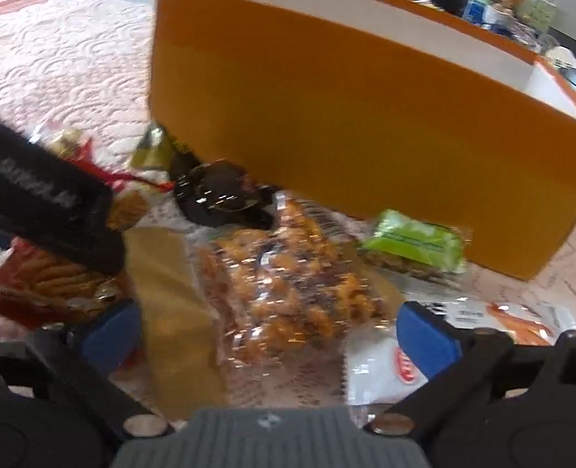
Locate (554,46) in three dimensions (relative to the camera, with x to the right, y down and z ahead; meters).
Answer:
(1.165, -0.778, 1.411)

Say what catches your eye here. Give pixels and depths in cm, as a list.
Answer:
- white packet [389,366]: 17.1 cm

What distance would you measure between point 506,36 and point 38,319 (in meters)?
1.842

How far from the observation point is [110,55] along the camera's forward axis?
15.94 inches

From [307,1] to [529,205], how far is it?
29.1 cm

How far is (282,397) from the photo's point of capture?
0.573ft

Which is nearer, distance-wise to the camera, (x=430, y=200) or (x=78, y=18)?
(x=430, y=200)

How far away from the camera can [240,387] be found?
0.174 metres

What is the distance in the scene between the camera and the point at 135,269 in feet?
0.541

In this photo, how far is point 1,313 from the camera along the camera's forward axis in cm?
15.6

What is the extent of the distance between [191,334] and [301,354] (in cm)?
5.6

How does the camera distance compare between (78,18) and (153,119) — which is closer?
(153,119)

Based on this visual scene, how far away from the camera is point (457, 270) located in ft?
0.673

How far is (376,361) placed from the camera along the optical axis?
6.83 inches

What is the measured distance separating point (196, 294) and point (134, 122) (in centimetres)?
20.2

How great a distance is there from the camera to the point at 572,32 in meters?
1.413

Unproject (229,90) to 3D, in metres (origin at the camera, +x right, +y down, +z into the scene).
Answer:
(-0.035, -0.085, 0.239)

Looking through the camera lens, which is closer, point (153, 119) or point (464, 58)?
point (153, 119)
